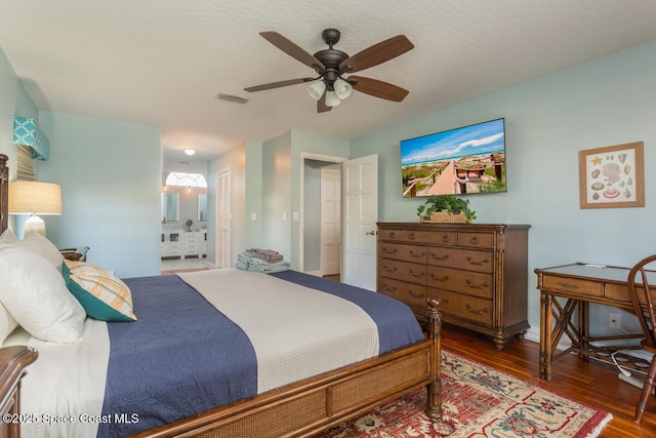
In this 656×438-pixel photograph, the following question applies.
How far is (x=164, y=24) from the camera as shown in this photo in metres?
2.12

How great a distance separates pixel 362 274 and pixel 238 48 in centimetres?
323

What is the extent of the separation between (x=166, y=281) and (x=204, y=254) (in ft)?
22.8

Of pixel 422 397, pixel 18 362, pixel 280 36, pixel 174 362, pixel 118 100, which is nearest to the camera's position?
pixel 18 362

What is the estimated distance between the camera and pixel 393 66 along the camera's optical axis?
2682 millimetres

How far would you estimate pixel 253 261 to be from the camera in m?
2.85

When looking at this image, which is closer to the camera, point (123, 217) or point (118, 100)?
point (118, 100)

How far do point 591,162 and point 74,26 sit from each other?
13.0ft

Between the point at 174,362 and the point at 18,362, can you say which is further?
the point at 174,362

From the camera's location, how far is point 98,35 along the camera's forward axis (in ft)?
7.33

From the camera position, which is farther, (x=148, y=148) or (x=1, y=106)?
(x=148, y=148)

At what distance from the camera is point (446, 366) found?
243 cm

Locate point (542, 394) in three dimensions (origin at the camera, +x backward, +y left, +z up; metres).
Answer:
(-2.04, -1.37, -1.12)

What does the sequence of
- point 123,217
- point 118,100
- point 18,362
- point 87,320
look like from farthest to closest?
point 123,217 > point 118,100 > point 87,320 > point 18,362

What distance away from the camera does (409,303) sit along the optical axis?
11.4 feet

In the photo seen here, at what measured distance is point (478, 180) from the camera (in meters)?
3.33

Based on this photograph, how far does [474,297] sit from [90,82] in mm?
4092

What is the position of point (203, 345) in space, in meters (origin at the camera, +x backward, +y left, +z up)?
(-1.24, 0.48, -0.49)

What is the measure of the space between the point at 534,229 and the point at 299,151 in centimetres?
311

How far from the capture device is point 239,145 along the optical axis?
577 cm

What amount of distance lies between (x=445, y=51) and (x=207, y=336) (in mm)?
2526

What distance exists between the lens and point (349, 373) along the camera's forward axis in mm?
1462

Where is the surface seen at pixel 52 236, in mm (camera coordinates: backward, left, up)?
(-3971, 3411, -216)
